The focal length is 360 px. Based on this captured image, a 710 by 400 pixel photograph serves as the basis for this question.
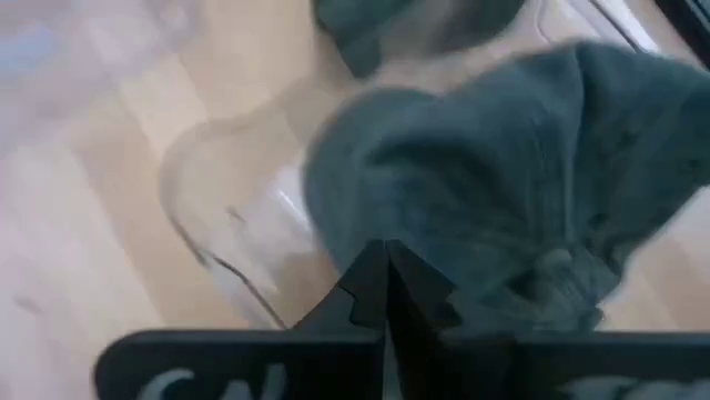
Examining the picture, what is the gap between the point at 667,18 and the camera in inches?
14.31

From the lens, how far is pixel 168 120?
0.27 metres

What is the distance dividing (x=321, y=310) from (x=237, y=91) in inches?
10.32

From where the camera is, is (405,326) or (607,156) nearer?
(405,326)

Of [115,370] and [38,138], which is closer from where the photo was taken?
[115,370]

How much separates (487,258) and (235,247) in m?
0.18

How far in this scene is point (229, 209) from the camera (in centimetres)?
26.5

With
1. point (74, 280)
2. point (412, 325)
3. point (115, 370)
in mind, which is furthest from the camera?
point (74, 280)

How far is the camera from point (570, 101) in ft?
0.46

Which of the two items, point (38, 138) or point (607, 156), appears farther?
point (38, 138)

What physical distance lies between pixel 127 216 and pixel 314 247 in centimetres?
13.6

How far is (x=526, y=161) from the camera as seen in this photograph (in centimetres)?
13.8

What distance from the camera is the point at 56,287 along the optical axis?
0.24 meters

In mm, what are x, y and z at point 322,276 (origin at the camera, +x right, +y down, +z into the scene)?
(-21, 55, 263)

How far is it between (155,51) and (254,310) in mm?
219

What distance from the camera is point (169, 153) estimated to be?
269 millimetres

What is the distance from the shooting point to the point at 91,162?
260mm

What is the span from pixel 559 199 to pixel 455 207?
41 millimetres

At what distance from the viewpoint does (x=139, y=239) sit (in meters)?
0.25

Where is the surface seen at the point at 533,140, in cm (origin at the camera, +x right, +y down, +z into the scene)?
(6.9, -2.3, 13.6)

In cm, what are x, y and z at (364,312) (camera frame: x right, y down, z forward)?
(0.2, 2.0, 6.3)

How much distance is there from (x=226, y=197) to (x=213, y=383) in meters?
0.25

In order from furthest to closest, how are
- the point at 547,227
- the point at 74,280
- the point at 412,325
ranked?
the point at 74,280 → the point at 547,227 → the point at 412,325
